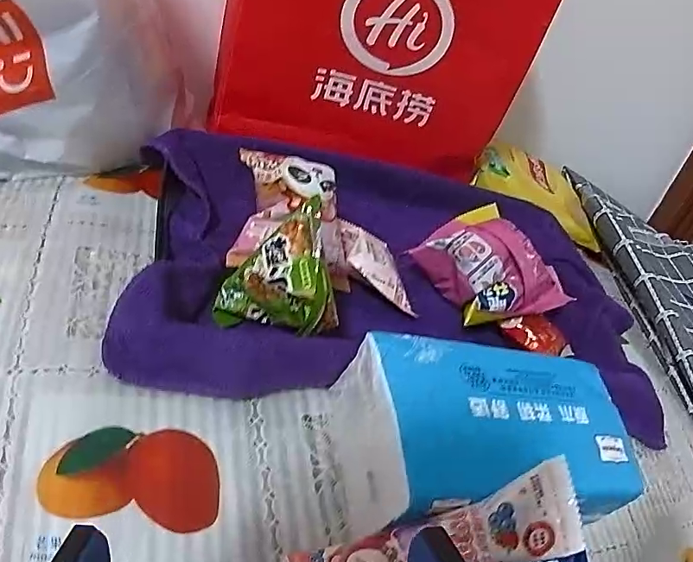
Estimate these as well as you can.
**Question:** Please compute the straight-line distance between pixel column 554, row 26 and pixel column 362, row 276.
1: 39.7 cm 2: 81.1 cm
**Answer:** 1

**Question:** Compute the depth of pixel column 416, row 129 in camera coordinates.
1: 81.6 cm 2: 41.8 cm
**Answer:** 2

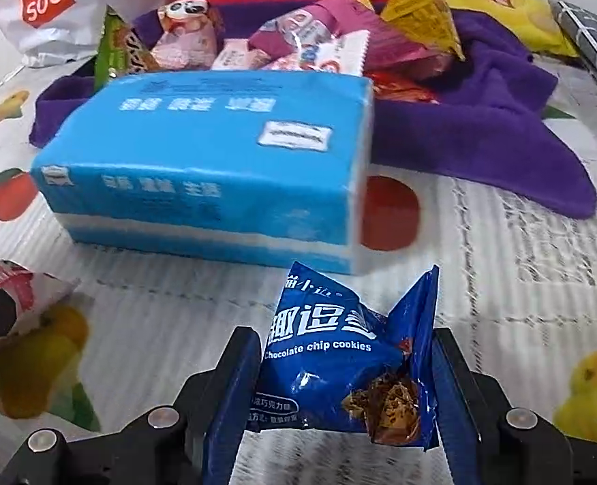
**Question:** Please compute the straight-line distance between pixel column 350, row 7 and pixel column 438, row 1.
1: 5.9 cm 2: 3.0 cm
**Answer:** 1

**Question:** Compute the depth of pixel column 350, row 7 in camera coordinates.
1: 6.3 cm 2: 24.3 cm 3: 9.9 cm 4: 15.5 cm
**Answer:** 2

